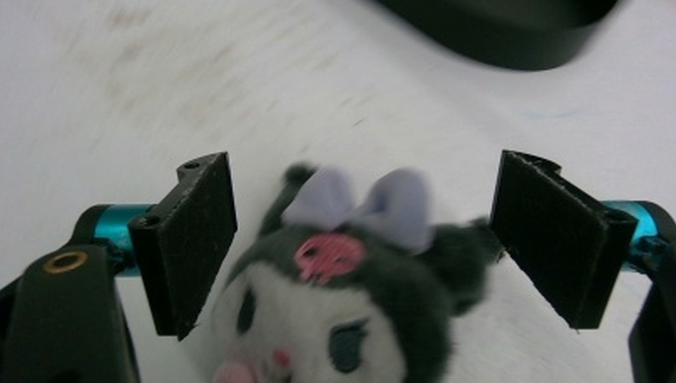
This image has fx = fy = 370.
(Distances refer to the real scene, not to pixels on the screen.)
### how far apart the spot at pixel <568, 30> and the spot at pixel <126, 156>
23.4cm.

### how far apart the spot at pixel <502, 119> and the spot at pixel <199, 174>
16.8cm.

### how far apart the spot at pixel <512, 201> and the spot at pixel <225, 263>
10.1cm.

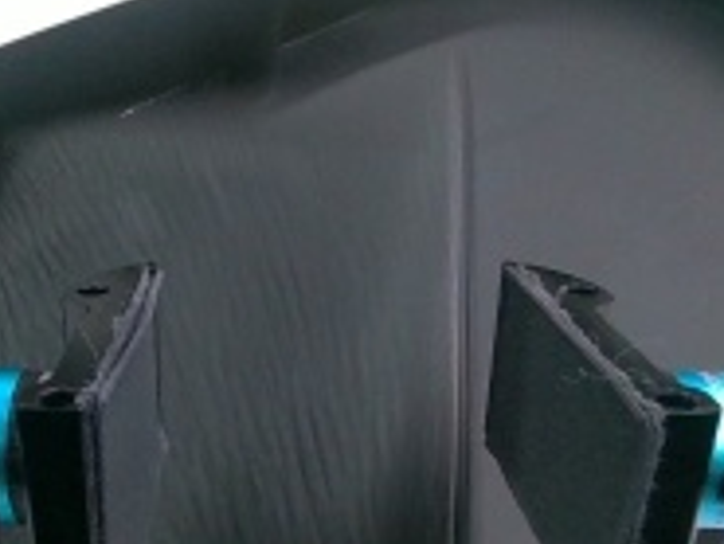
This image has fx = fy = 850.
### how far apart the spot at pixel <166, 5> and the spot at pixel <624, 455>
14.5cm.

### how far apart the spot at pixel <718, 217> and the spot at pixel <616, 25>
7.3cm.

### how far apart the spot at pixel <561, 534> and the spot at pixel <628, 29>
20.2cm.

